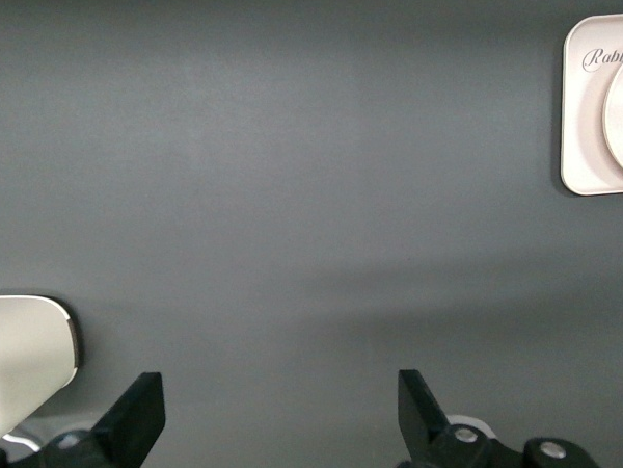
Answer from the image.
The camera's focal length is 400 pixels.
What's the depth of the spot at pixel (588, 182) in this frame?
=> 53.7 cm
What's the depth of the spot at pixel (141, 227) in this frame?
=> 53.2 cm
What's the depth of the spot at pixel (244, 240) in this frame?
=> 53.8 cm
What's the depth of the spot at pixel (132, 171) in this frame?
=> 52.1 cm
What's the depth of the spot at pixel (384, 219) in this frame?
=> 54.0 cm
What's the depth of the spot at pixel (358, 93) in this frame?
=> 51.7 cm
